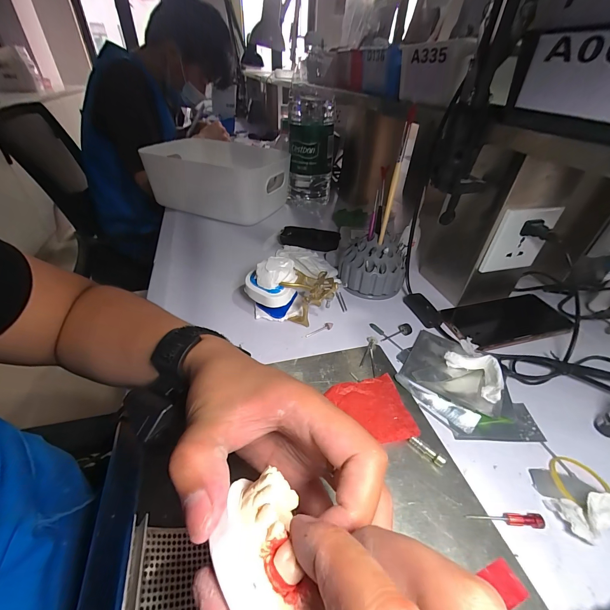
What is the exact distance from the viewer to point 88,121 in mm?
772

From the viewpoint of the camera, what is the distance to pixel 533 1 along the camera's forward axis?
0.226m

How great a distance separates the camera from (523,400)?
317mm

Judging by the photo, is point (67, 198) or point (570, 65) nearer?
point (570, 65)

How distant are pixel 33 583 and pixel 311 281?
14.45 inches

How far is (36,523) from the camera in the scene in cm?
24.7

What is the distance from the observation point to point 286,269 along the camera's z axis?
0.372 metres

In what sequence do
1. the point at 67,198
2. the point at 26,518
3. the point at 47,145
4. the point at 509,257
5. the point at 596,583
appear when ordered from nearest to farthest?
the point at 596,583 < the point at 26,518 < the point at 509,257 < the point at 67,198 < the point at 47,145

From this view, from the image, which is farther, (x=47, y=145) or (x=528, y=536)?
(x=47, y=145)

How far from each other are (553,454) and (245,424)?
11.84 inches

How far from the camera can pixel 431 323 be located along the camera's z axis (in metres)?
0.396

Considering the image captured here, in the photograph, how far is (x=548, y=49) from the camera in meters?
0.229

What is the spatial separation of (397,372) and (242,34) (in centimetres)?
214.0

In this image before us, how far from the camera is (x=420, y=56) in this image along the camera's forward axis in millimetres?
391

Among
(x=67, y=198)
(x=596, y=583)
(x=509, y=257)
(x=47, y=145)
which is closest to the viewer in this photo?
(x=596, y=583)

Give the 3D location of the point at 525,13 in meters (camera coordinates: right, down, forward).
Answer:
(0.174, -0.230, 0.232)

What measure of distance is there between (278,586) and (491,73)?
1.236ft

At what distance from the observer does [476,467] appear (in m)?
0.264

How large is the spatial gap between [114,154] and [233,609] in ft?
3.272

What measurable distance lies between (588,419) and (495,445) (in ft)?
0.385

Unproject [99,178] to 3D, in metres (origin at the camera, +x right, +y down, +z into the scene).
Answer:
(-0.619, -0.380, 0.884)

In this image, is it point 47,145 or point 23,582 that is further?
point 47,145

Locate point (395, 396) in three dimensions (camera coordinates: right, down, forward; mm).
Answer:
(96, 97, 309)
